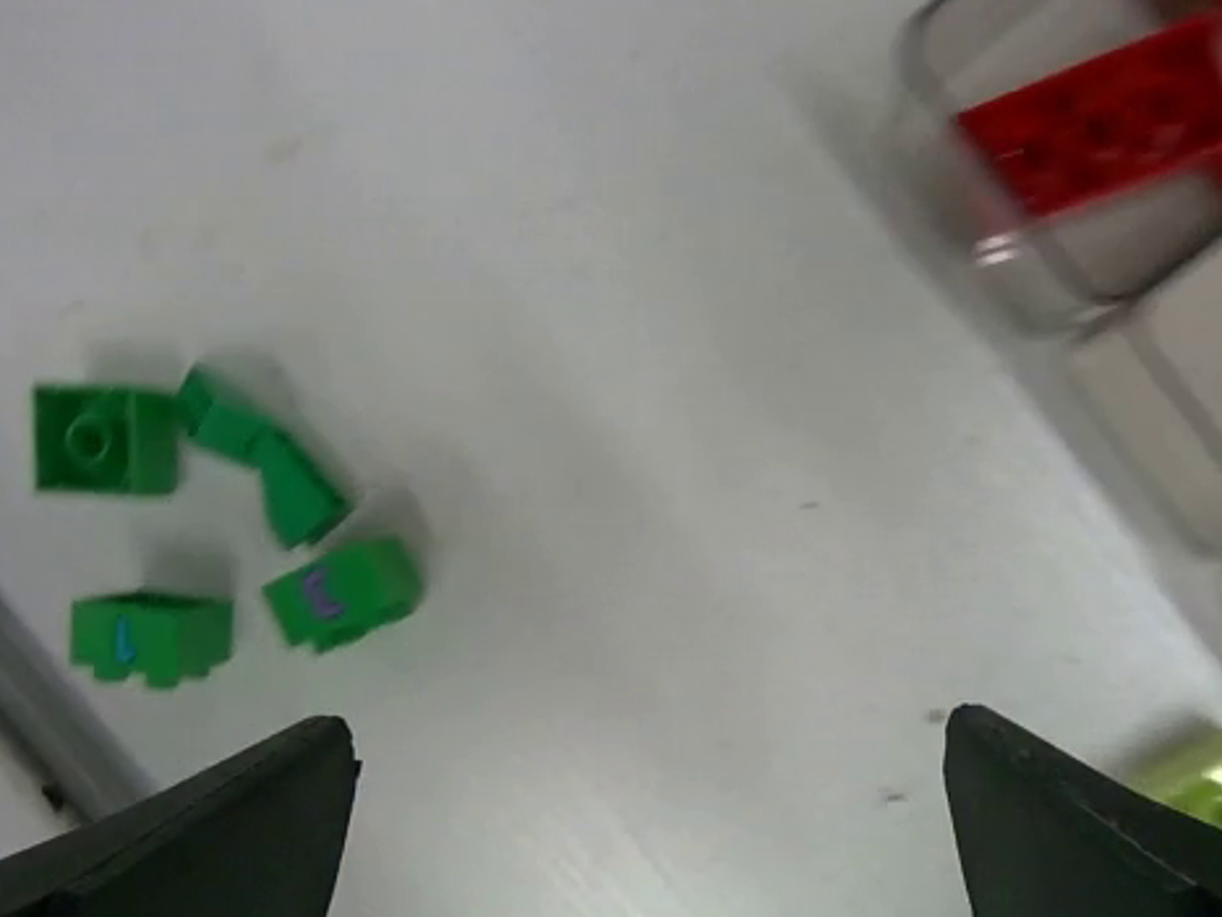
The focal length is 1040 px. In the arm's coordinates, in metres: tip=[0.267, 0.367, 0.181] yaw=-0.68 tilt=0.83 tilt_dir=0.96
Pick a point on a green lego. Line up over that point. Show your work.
Green lego: pixel (108, 437)
Spot straight below the gripper: (710, 643)
Offset right in the picture ≈ -0.168 m
Offset up in the picture ≈ 0.062 m
Picture right, in the arm's axes = (cos(yaw), sin(yaw)) = (cos(-0.68), sin(-0.68)) = (0.778, -0.629)
Picture up, in the arm's axes = (-sin(yaw), cos(yaw)) = (0.629, 0.778)
Move = offset right × picture right + offset up × picture up = -0.168 × (0.778, -0.629) + 0.062 × (0.629, 0.778) = (-0.092, 0.154) m
Target = tip + move = (0.267, 0.367) + (-0.092, 0.154) = (0.175, 0.521) m
Length of the move = √((-0.092)² + 0.154²) = 0.179 m
Lined up to begin with (within 0.02 m)? 0.179 ≥ 0.02, so no
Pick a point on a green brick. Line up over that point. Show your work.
Green brick: pixel (171, 638)
Spot straight below the gripper: (710, 643)
Offset right in the picture ≈ -0.149 m
Offset up in the picture ≈ 0.004 m
Picture right, in the arm's axes = (cos(yaw), sin(yaw)) = (cos(-0.68), sin(-0.68)) = (0.778, -0.629)
Picture up, in the arm's axes = (-sin(yaw), cos(yaw)) = (0.629, 0.778)
Move = offset right × picture right + offset up × picture up = -0.149 × (0.778, -0.629) + 0.004 × (0.629, 0.778) = (-0.113, 0.097) m
Target = tip + move = (0.267, 0.367) + (-0.113, 0.097) = (0.154, 0.464) m
Length of the move = √((-0.113)² + 0.097²) = 0.149 m
Lined up to begin with (within 0.02 m)? 0.149 ≥ 0.02, so no
